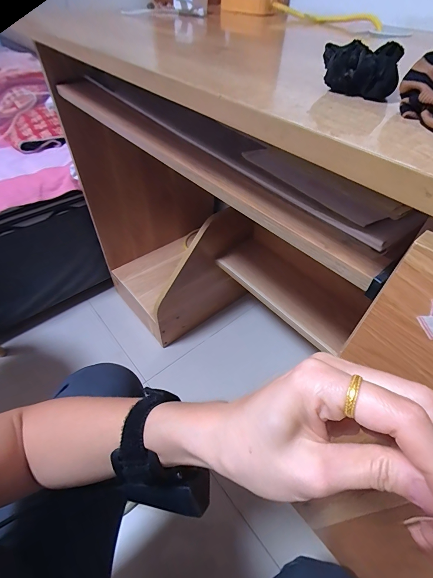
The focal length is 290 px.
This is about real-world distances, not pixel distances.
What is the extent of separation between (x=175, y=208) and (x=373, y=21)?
65.4cm

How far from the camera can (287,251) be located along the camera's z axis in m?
0.794

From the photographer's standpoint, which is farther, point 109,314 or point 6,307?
point 109,314

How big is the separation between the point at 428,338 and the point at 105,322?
0.992 m

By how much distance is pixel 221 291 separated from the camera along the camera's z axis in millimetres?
955

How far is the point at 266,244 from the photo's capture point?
804 mm

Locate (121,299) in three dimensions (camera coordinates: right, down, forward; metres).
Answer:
(-0.352, 0.040, 1.080)

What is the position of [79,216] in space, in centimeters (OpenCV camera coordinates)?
(-40.3, -21.4, 86.1)

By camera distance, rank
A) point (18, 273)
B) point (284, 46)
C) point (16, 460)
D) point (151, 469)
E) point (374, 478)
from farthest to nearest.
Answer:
point (18, 273), point (284, 46), point (16, 460), point (151, 469), point (374, 478)

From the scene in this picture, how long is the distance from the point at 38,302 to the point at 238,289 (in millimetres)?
656

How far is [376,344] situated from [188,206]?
898mm

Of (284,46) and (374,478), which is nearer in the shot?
(374,478)

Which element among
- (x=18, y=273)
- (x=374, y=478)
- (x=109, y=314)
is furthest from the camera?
(x=109, y=314)

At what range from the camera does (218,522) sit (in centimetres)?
62.1

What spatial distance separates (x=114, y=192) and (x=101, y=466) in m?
0.746

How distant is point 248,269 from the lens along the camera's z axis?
82.1cm

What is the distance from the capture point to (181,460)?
0.197 m

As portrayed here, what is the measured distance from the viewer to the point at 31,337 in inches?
38.21

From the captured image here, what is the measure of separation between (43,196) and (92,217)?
0.473ft

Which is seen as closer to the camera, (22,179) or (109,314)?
(22,179)

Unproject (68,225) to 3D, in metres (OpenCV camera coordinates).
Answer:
(-0.434, -0.186, 0.857)

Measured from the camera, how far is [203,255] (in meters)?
0.784

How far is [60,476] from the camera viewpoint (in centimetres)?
24.2
